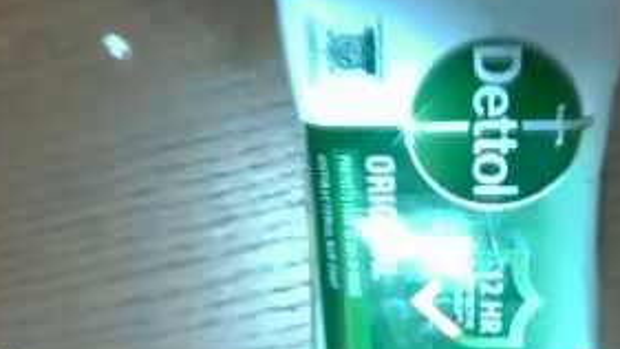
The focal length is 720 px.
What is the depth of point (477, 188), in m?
0.116
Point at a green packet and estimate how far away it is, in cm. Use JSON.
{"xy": [453, 18], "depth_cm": 10.7}
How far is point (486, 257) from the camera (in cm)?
12.1
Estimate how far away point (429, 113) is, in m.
0.112
